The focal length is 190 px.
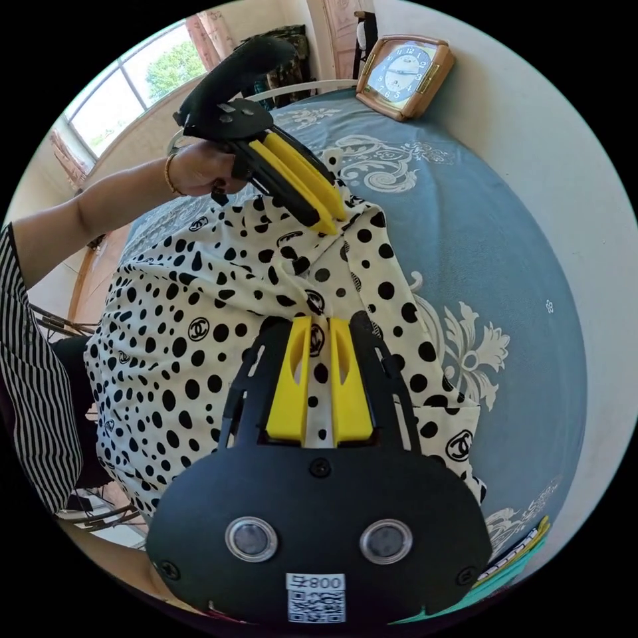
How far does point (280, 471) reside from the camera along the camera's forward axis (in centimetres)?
4.3

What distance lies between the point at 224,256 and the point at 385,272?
21.9cm

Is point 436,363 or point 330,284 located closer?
point 436,363

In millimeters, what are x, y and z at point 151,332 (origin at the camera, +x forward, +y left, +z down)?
(233, 271, 12)

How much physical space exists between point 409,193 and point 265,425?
1.119 feet

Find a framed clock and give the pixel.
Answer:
(403, 66)

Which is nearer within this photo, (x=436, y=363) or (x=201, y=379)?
(x=436, y=363)

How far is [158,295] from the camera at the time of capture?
249 millimetres

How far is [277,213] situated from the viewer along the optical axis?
229 millimetres

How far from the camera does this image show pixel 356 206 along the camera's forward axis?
22.2 centimetres

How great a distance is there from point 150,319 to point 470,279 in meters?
0.483

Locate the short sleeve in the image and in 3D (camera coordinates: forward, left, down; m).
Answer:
(199, 299), at (0.233, 0.168, -0.037)

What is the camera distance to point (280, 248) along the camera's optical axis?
0.224 metres

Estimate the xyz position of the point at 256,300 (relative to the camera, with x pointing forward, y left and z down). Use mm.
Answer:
(209, 71, -29)

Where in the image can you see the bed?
[479, 234]

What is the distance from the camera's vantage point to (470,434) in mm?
135

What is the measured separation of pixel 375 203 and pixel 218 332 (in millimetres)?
284

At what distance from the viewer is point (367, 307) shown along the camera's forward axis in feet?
0.653

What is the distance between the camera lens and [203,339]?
0.217m
